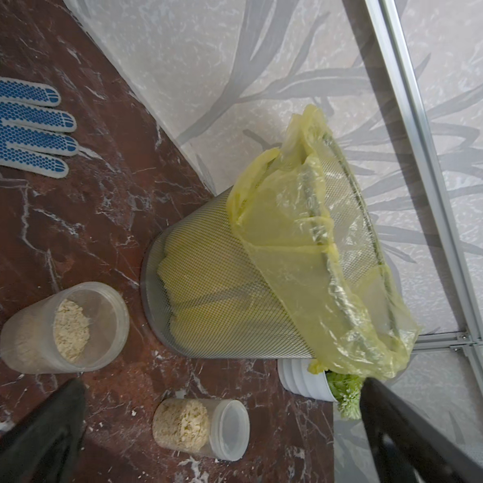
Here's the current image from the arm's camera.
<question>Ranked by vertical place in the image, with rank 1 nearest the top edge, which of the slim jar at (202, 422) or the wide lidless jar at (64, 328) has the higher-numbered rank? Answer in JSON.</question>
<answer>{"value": "the slim jar"}</answer>
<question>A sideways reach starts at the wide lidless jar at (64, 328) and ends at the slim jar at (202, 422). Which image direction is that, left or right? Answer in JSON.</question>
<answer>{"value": "right"}</answer>
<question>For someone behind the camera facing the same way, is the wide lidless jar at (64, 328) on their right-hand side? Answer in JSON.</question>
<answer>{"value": "no"}</answer>
